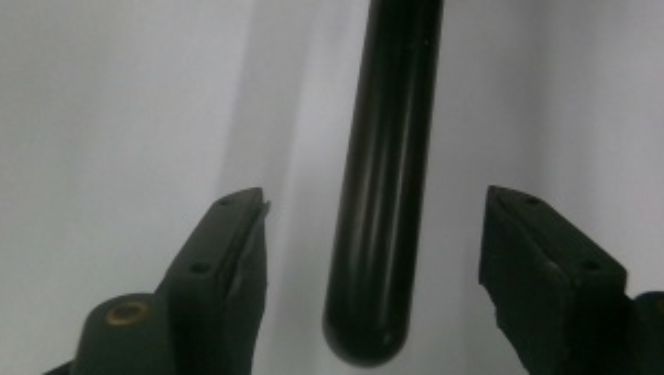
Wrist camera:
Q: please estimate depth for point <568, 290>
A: 3 inches
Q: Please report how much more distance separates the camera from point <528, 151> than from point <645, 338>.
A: 4 inches
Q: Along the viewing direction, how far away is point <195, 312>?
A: 3 inches
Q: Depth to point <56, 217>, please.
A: 6 inches
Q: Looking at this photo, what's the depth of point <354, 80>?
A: 6 inches
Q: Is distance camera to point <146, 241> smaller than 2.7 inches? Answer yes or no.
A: No
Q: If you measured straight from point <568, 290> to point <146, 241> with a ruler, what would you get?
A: 5 inches
